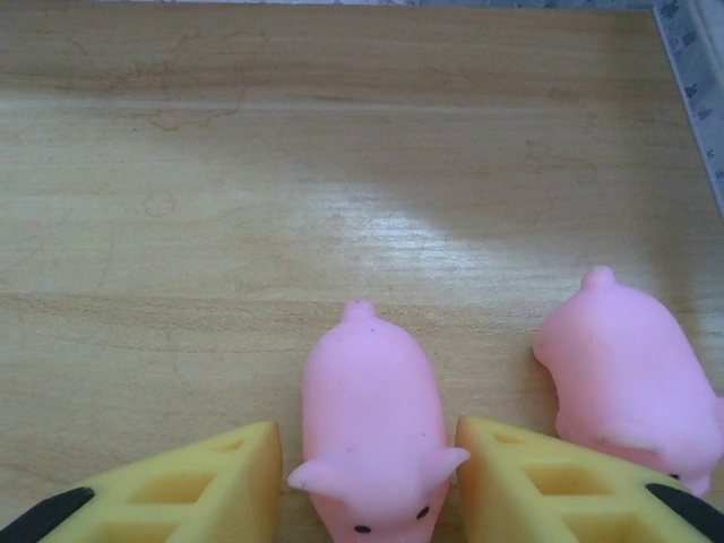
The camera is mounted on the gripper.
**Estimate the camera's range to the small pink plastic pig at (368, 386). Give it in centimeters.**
roughly 7.7 centimeters

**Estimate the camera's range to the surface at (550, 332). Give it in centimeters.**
roughly 10.3 centimeters

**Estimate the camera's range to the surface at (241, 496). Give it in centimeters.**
roughly 6.8 centimeters

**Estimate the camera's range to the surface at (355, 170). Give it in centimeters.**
roughly 13.7 centimeters

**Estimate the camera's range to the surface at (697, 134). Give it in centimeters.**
roughly 13.9 centimeters

